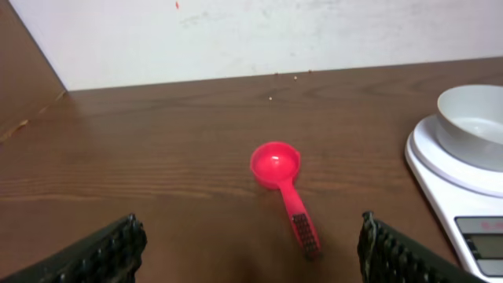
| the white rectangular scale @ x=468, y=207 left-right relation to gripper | right |
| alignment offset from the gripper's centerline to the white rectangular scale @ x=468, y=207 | 222 millimeters right, 103 millimeters down |
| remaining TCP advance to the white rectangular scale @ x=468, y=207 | 133 millimeters |
